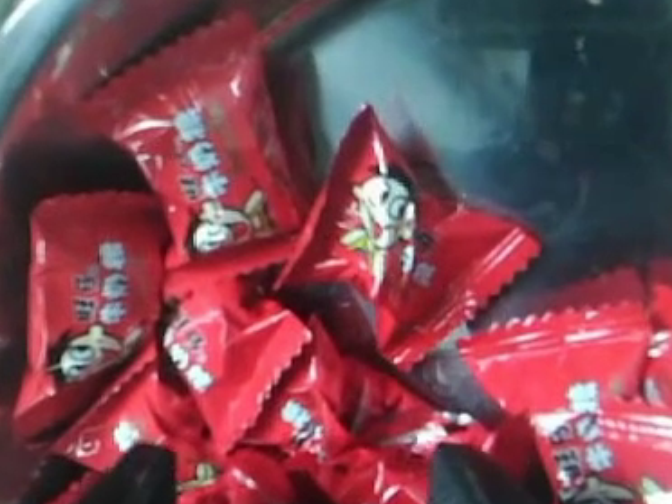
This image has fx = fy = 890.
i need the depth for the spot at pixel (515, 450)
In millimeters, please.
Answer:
135mm
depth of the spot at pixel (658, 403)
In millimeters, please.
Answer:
121mm
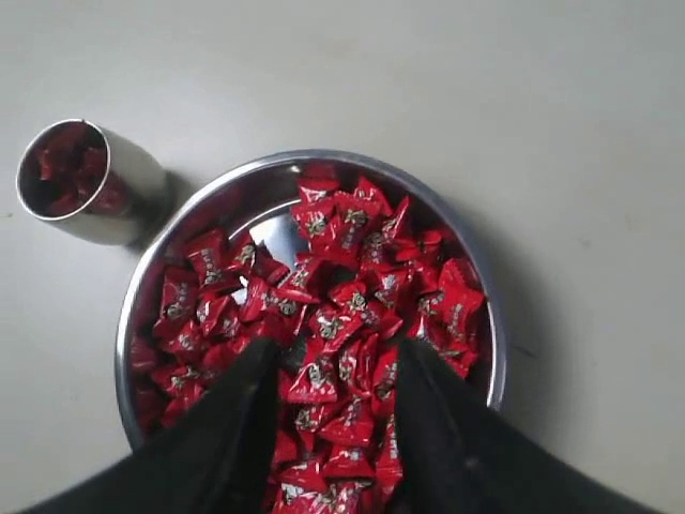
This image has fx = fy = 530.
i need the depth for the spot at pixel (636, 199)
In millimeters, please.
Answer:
309mm
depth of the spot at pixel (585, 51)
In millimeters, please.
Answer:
339mm
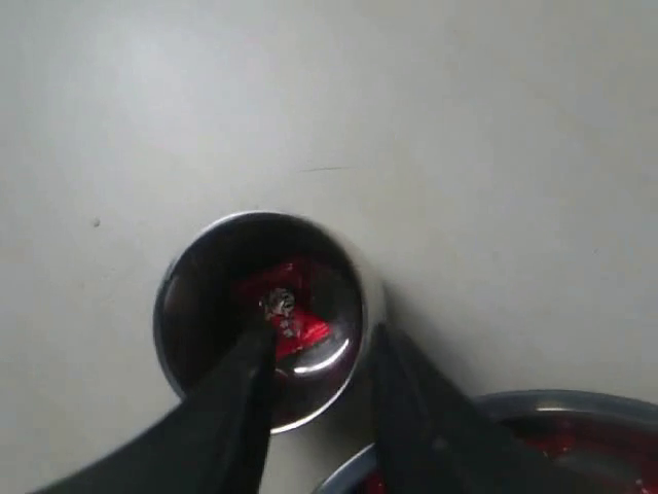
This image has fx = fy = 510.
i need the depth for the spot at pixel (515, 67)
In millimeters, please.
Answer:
226mm
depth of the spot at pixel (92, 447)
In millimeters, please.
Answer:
233mm
